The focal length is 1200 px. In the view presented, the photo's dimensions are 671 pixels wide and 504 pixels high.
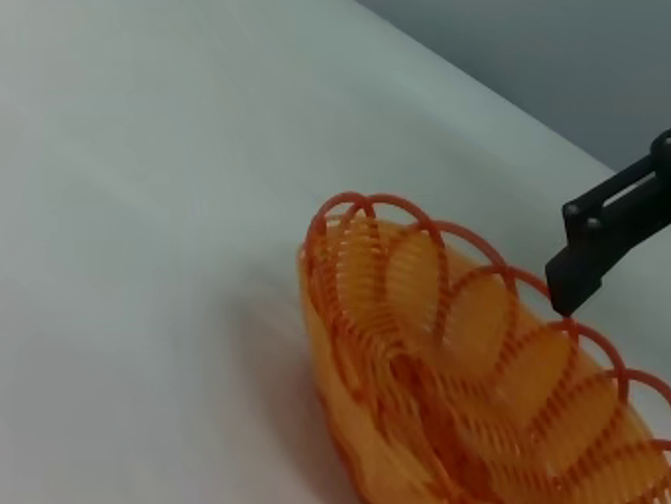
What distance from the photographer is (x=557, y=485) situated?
406 millimetres

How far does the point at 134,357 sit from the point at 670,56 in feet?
1.65

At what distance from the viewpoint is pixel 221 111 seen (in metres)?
0.56

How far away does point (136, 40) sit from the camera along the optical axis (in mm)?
575

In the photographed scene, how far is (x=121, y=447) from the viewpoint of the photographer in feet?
1.11

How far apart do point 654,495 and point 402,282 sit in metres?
0.11

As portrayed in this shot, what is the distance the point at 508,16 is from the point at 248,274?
15.86 inches

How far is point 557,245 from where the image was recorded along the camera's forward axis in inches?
24.76

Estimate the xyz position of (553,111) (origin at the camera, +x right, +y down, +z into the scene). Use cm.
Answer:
(14.5, -9.4, 80.3)

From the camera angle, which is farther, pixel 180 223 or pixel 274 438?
pixel 180 223

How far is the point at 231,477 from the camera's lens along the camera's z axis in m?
0.35

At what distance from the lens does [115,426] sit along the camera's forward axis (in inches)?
13.53

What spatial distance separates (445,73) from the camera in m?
0.78

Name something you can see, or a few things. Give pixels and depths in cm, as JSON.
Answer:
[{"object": "basket", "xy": [494, 426], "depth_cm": 41.8}]

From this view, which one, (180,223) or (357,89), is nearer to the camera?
(180,223)

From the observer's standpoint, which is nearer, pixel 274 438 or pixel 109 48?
pixel 274 438

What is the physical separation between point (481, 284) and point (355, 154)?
0.17 metres

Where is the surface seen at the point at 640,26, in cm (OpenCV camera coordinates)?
(19.1, -14.2, 76.3)
